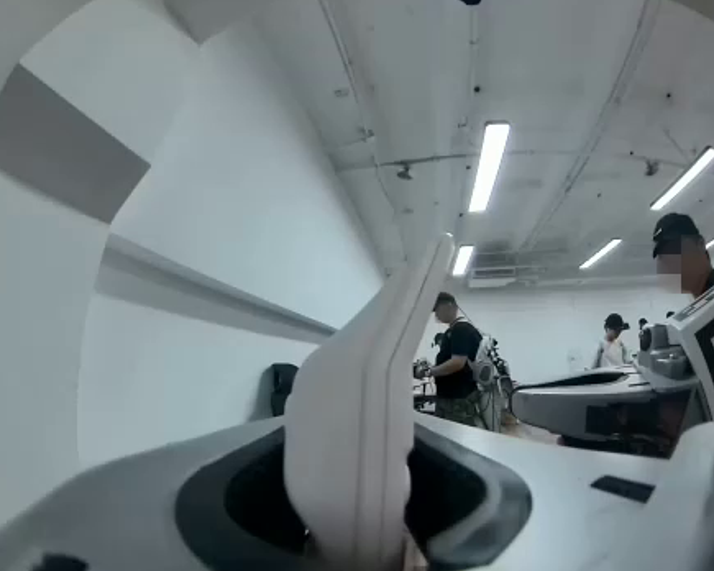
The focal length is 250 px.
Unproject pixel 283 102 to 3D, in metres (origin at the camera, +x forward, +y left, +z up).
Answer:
(1.443, 0.497, 1.265)

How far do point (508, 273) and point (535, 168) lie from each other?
2494mm

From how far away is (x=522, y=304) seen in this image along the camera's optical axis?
4.65 meters

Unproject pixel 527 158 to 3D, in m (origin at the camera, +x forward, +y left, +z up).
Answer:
(2.423, -2.010, 1.497)

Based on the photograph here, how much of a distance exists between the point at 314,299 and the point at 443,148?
2038mm

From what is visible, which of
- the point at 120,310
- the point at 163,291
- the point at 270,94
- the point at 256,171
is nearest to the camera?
the point at 120,310

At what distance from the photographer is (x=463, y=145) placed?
2.20 m

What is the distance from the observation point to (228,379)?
1.09 metres

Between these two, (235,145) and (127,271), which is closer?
(127,271)

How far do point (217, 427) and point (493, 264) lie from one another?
4960mm

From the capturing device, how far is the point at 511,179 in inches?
109.47

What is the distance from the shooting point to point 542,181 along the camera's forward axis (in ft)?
8.96

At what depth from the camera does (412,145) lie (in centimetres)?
232.5

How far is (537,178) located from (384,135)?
6.949 ft

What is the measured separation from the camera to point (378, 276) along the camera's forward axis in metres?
4.28

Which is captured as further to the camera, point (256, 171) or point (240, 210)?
point (256, 171)

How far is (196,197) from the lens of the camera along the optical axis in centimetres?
79.8

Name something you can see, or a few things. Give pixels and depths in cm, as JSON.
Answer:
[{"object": "calculator", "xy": [365, 415], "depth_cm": 6.6}]
